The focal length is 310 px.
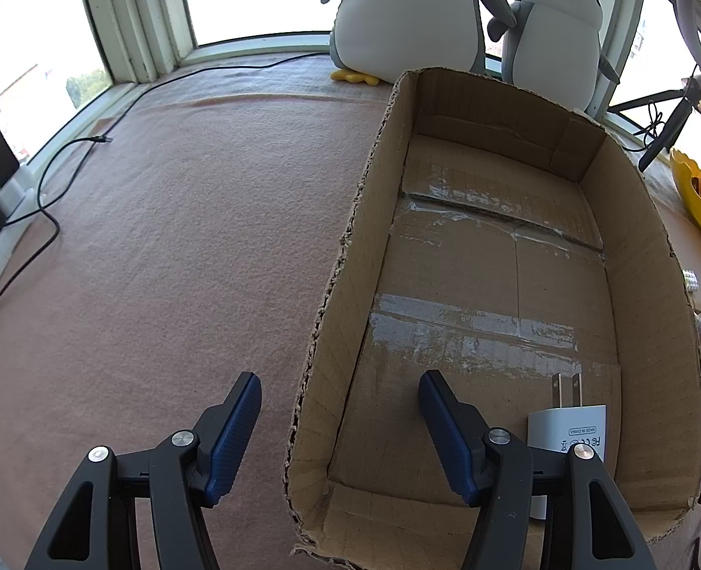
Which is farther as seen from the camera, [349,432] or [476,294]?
[476,294]

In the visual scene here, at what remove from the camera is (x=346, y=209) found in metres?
0.181

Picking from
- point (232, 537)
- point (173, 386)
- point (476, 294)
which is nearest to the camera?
point (232, 537)

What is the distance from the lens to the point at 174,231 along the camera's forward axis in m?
0.175

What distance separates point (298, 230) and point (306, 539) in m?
0.151

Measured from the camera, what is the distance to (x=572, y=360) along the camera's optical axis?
127 millimetres

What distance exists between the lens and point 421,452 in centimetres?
10.9

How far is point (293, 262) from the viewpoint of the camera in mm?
161

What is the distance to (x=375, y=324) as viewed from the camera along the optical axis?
5.43 inches

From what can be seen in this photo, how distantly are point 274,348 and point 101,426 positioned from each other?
0.357 ft

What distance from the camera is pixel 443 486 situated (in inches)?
3.97

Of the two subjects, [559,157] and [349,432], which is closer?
[349,432]

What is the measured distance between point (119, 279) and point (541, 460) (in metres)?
0.227

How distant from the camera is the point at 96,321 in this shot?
141mm

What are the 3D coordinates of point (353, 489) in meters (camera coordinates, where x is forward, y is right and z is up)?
(0.102, 0.002, -0.079)

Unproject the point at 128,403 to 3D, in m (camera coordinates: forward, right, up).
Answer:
(0.118, -0.113, -0.059)

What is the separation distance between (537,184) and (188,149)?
288 mm

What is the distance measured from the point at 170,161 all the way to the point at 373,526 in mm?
286

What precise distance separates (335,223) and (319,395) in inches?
4.60

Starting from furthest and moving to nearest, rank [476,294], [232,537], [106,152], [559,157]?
[106,152]
[559,157]
[476,294]
[232,537]

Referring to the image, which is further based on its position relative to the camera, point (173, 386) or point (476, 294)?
point (476, 294)

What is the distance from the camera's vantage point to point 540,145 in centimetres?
19.1

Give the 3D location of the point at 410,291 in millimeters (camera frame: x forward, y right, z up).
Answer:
(148, 29, -3)
